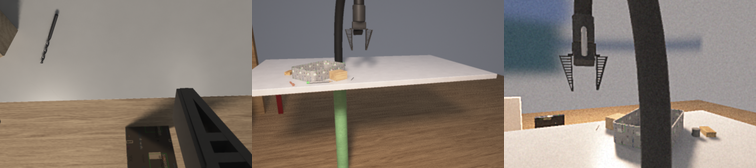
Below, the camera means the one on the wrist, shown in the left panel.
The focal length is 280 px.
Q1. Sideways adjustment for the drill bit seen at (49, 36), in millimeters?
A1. Just about 44 millimeters left.

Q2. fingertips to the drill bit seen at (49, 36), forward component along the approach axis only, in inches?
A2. Approximately 5.6 inches.

